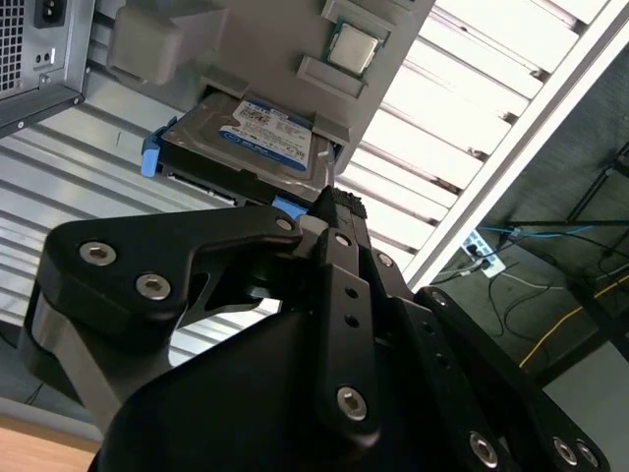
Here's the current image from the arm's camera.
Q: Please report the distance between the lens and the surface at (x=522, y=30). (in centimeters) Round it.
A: Maybe 31 centimeters.
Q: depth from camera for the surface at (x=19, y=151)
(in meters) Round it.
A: Around 0.38 meters.
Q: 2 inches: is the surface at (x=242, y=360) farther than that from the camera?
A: Yes
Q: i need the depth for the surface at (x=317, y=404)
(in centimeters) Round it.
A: Maybe 6 centimeters.
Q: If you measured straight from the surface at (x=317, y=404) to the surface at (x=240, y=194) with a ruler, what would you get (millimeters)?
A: It's about 173 millimeters.
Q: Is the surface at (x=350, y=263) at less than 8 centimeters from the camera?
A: No
